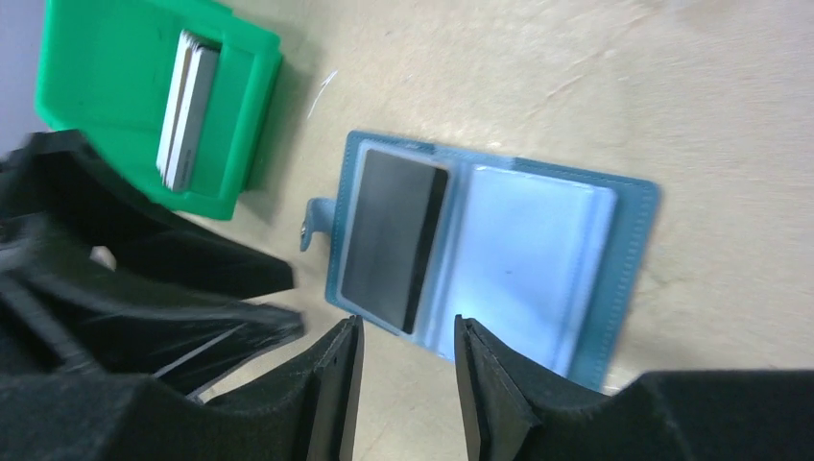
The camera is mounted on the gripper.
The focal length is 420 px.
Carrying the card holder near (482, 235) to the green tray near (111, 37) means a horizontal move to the left in the frame.
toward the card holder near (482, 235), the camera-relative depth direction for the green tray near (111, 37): closer
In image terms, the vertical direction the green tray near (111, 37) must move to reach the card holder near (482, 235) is down.
